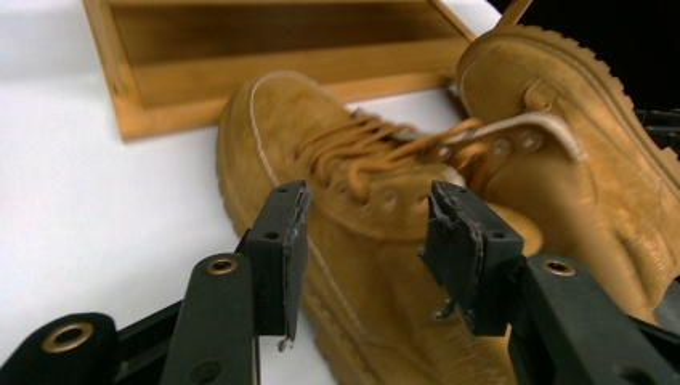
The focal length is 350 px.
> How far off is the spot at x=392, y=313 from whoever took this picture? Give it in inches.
6.2 inches
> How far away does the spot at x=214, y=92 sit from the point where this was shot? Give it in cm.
30.7 centimetres
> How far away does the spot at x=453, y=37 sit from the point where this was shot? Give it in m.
0.488 metres
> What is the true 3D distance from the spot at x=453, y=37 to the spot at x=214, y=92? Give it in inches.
13.8 inches
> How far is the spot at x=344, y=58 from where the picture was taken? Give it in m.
0.389 metres
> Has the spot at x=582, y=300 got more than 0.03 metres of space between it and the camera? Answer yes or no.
yes
